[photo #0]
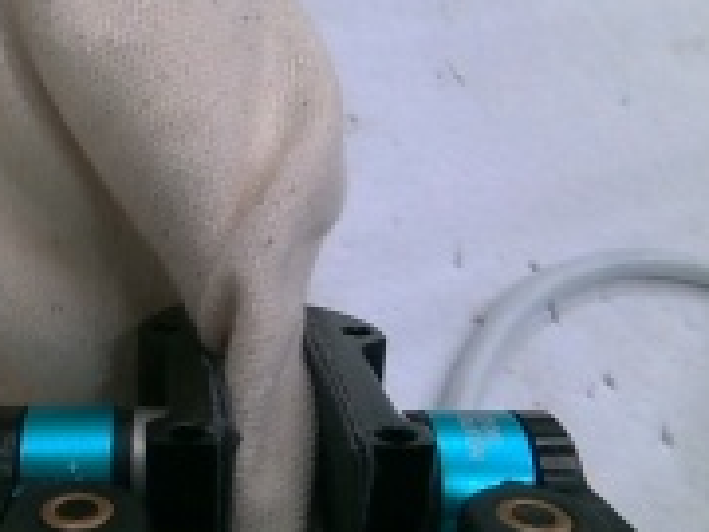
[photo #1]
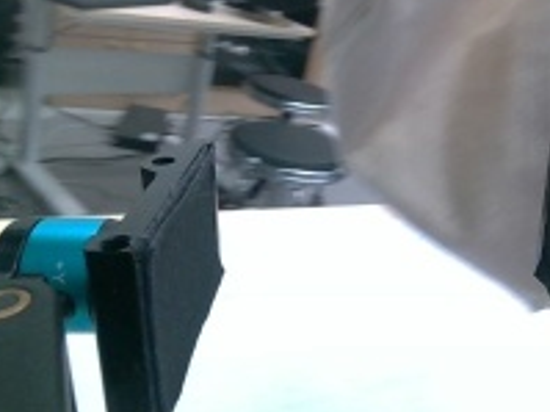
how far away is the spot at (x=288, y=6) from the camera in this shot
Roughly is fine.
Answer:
Close to 184 centimeters.
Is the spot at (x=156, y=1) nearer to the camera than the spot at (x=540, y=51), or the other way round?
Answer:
Looks like the spot at (x=540, y=51).
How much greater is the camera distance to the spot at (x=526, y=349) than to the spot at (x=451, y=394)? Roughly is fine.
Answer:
Roughly 6 centimeters.
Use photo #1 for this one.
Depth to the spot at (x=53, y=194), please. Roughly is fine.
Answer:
I'd estimate 184 centimeters.
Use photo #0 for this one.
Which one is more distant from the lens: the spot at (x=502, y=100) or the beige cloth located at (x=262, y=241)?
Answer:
The spot at (x=502, y=100) lies farther out.
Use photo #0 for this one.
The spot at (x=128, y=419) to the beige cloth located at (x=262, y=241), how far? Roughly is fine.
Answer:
~3 centimeters
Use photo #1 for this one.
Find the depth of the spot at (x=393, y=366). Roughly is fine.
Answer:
Depth: 42 centimeters.
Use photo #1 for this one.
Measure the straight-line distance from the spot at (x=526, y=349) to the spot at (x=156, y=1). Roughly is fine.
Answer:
approx 147 centimeters
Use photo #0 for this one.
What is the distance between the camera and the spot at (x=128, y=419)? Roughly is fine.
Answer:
Maybe 8 centimeters.
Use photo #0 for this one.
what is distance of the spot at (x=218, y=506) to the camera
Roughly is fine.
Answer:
Close to 8 centimeters.
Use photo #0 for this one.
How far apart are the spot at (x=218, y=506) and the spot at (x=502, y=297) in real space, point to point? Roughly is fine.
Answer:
Just about 10 centimeters.
